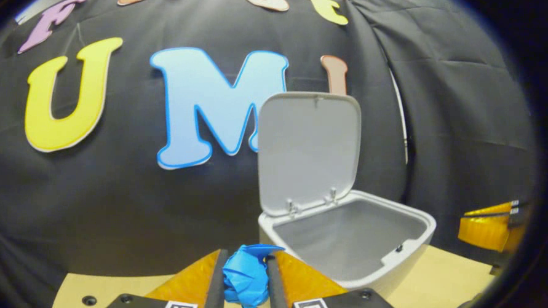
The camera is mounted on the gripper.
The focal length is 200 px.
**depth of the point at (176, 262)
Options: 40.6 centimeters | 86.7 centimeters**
40.6 centimeters

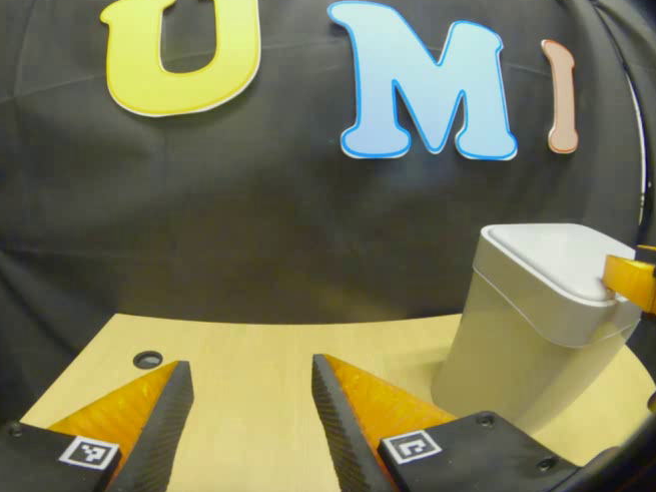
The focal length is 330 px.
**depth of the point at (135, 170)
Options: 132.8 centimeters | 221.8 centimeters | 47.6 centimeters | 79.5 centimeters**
47.6 centimeters

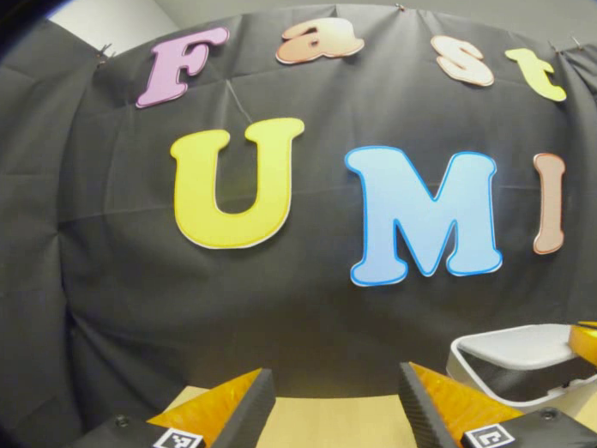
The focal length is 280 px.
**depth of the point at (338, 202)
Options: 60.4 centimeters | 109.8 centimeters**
60.4 centimeters

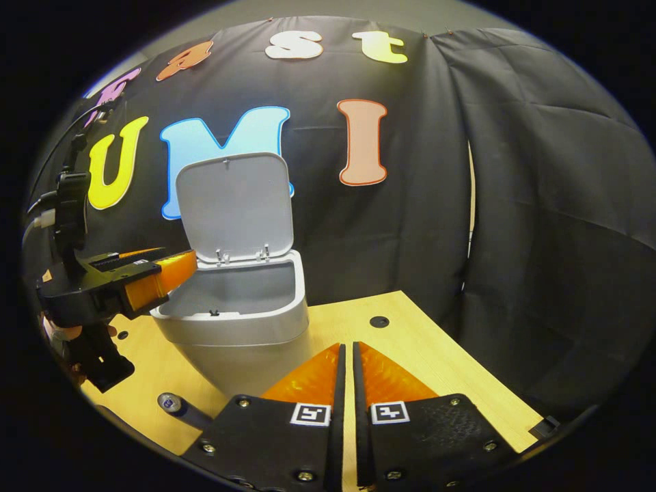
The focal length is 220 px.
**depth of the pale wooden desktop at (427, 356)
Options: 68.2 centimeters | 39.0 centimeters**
39.0 centimeters

